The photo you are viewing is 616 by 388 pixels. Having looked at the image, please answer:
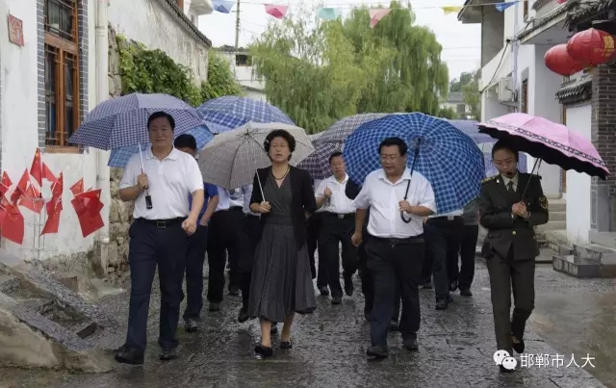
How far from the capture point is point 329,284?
10.4m

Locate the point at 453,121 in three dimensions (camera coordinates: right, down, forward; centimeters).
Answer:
(175, -87, 1067)

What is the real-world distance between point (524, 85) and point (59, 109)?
15666 millimetres

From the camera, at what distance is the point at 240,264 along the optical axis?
8781mm

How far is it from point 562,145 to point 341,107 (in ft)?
87.4

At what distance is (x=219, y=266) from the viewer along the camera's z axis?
973cm

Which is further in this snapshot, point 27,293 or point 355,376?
point 27,293

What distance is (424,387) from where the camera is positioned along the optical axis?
6379mm

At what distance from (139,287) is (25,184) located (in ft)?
8.31

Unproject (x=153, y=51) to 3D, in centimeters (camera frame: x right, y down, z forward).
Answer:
(-245, -226, 1409)

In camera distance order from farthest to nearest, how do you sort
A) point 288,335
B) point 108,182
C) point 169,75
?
point 169,75 → point 108,182 → point 288,335

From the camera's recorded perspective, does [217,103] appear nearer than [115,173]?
Yes

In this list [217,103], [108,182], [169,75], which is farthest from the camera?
[169,75]

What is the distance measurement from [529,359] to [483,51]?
25715 mm

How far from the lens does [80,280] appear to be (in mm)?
9969

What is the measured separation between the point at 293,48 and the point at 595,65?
67.6 ft

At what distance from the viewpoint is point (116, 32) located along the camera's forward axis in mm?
12781

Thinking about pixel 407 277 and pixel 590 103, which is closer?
pixel 407 277

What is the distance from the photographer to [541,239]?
57.7 feet

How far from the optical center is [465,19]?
32469mm

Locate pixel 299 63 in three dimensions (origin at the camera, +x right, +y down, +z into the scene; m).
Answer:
(-0.30, -4.79, 32.50)

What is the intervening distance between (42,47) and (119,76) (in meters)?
3.36

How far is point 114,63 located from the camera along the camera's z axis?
12.5 meters
